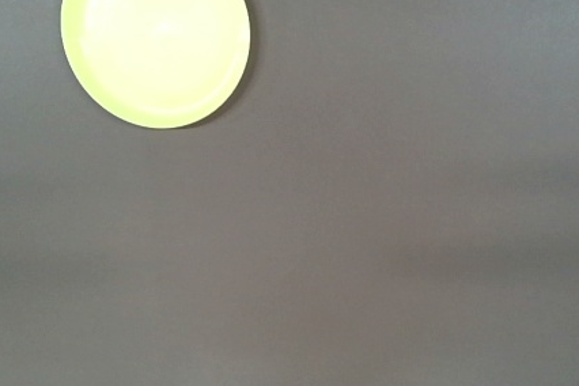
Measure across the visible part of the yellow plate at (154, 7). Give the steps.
Physical size: about 18.4 cm
Edges: (61, 28), (249, 28)
Size in pixels = 249 - 61 = 188 px
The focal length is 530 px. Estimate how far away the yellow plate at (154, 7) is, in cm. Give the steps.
Distance from the camera = focal length * physical size / size in pixels = 530 * 18.4 / 188 = 51.9 cm
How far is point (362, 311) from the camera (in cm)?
61.9
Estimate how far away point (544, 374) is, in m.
0.64
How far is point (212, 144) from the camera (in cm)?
56.3
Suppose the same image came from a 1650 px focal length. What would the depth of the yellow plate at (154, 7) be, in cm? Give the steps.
Distance from the camera = focal length * physical size / size in pixels = 1650 * 18.4 / 188 = 161.5 cm
